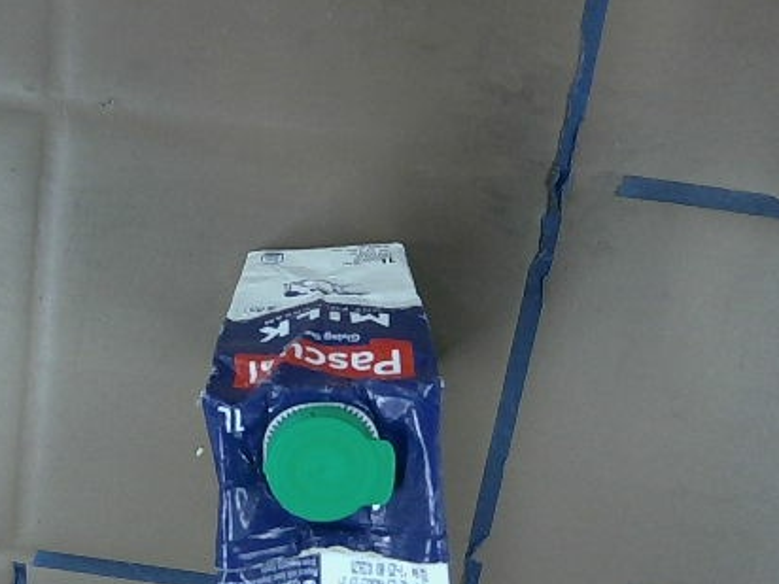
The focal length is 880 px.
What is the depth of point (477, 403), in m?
0.439
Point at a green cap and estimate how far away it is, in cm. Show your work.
Pixel: (328, 465)
Edges: (265, 462), (394, 462)
Apparent size = 394 - 265 = 129 px
Actual size: about 3.5 cm
Depth = focal length * actual size / apparent size = 880 * 3.5 / 129 = 23.9 cm
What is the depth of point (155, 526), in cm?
46.2
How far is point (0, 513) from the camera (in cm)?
46.3
